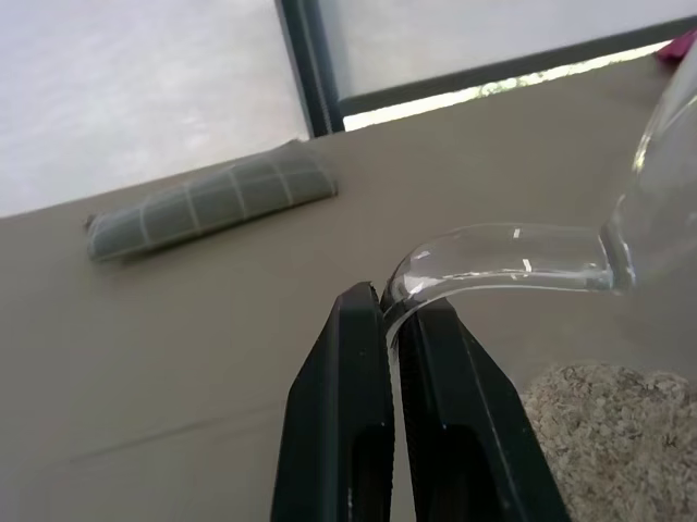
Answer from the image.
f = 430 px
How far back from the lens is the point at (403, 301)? About 3.2 inches.
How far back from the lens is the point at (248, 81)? About 25.7 inches.
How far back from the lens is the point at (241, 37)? About 24.6 inches.
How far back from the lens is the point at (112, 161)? About 26.2 inches.
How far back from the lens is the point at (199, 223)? About 13.2 inches.
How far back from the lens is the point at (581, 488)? About 4.5 inches.
